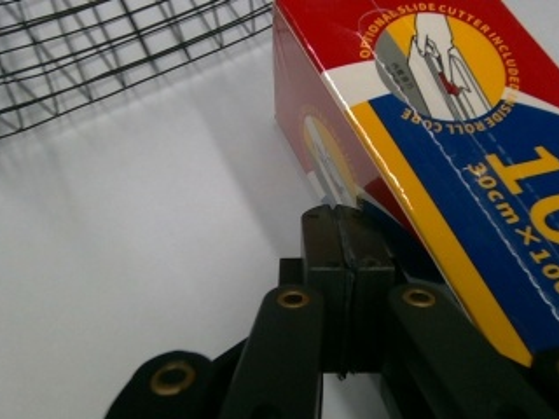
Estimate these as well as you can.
Question: So is the spot at pixel column 311, row 198 further from the camera than 7 cm, would you say? (yes/no)
Answer: yes

Question: Which one is closer to the lens, the spot at pixel column 413, row 96 or the spot at pixel column 208, row 259, in this image? Answer in a sentence.
Answer: I'd say the spot at pixel column 413, row 96.

Question: does the camera sit more than 5.1 cm from the spot at pixel column 35, row 393
(yes/no)
Answer: yes

Question: Checking: how far is the spot at pixel column 163, row 205 from my camera right now, in centimeters? Answer in a sentence.
Answer: It's roughly 13.2 cm from the lens.

Question: how far away is the spot at pixel column 196, row 206 from the camera in this shot
Use centimeters. Answer in a sentence.
Answer: The spot at pixel column 196, row 206 sits about 13.2 cm away.

Question: Find the distance between the spot at pixel column 96, row 332 and the camera. Use centimeters. Answer in a sentence.
Answer: The depth is 12.0 cm.

Question: From the spot at pixel column 311, row 198, how far is the spot at pixel column 163, row 205, in centimeters? Tell me briefly.
Answer: Approximately 5.1 cm.

Question: Measure the spot at pixel column 196, row 206 to the spot at pixel column 96, row 332, straight line. Use centimeters. Tell me briefly.
Answer: Close to 4.9 cm.

